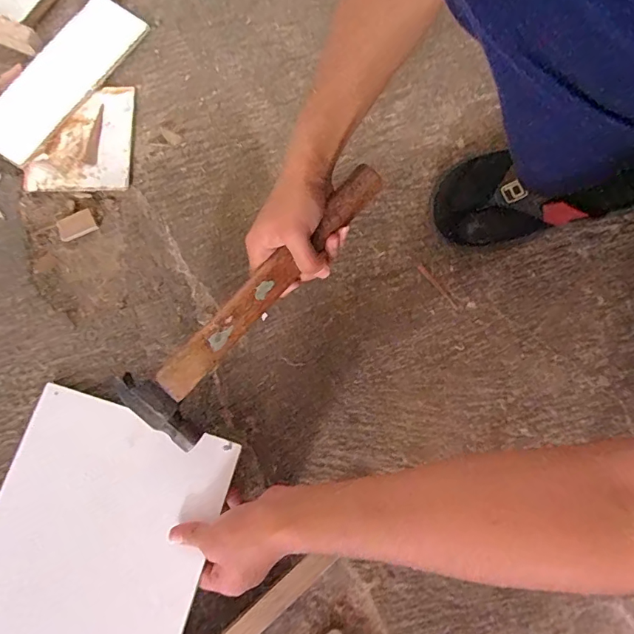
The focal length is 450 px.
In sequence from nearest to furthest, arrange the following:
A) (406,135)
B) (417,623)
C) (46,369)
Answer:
(417,623), (46,369), (406,135)

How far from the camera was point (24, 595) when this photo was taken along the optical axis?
41.6cm

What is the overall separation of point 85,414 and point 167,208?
0.243 meters

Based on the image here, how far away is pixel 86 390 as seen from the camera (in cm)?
46.7

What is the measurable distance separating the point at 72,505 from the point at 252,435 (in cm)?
18.6

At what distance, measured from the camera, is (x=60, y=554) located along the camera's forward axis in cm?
42.8

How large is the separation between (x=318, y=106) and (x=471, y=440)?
35.5cm

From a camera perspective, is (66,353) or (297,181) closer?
(297,181)

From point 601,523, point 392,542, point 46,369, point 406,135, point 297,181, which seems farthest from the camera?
point 406,135

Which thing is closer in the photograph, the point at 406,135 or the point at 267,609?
the point at 267,609

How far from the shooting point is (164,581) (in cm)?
40.6

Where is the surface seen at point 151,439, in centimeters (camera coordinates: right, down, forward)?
(-16.4, 12.1, 44.3)

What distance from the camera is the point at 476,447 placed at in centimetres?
46.4

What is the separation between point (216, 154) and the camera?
53.5 centimetres

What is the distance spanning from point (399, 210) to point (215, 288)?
23.0cm

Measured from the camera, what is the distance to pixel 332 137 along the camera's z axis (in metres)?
0.386

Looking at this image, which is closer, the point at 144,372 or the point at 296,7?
the point at 144,372

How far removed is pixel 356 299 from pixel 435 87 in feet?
0.946

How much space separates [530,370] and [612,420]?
0.092 meters

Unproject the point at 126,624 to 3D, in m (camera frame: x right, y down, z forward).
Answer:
(-0.171, 0.276, 0.403)

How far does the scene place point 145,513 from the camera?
429mm

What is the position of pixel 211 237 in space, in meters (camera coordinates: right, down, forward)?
(-0.121, -0.091, 0.514)

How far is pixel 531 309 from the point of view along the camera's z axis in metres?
0.490
